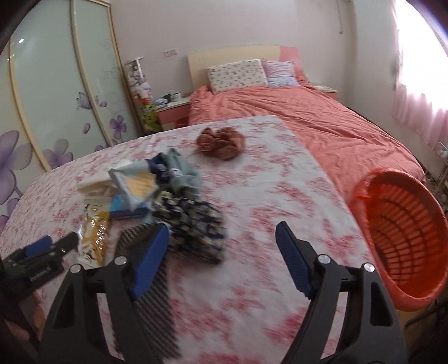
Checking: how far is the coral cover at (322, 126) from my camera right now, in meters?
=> 0.93 meters
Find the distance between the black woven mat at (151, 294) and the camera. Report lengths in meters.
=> 0.14 meters
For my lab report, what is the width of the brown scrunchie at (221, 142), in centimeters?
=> 9 centimeters
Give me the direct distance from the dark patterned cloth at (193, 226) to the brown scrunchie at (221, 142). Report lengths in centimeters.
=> 18 centimeters
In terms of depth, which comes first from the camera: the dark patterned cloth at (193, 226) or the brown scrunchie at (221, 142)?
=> The dark patterned cloth
